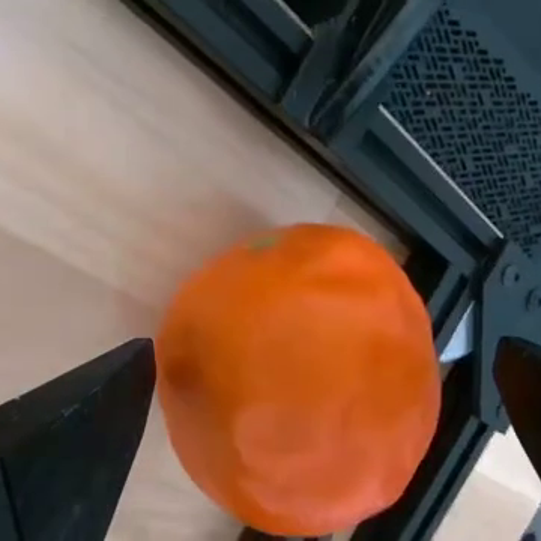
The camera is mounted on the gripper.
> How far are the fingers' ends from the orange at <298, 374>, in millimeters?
8 millimeters
